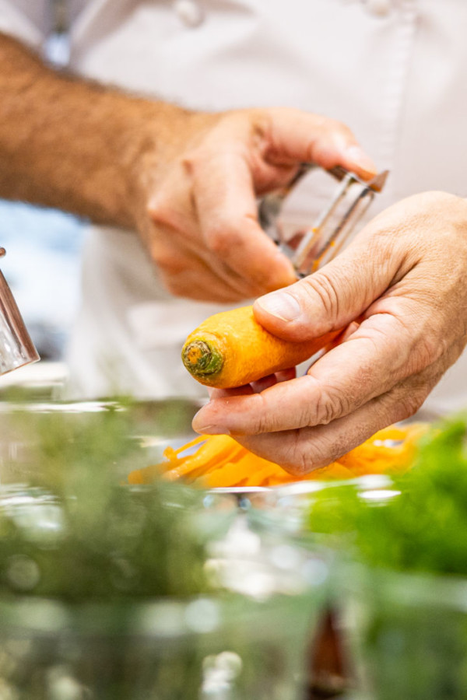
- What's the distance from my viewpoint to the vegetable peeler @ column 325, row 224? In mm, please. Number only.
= 572
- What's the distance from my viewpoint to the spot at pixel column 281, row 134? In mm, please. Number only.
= 631
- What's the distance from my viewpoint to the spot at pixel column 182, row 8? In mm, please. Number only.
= 824
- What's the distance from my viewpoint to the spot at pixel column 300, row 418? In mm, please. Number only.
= 499
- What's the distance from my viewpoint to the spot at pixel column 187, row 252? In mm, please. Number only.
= 685
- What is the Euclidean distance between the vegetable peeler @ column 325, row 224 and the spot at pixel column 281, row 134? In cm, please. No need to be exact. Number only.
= 8
